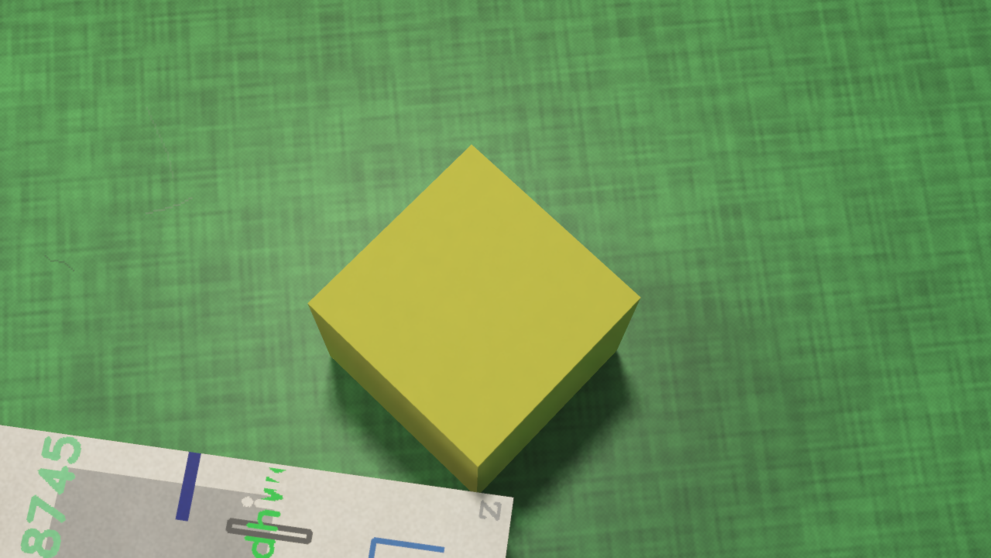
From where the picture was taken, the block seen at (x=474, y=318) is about 9.9 inches away.
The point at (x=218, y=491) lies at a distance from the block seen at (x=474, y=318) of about 2.3 inches.
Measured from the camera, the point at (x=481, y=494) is 10.2 inches away.
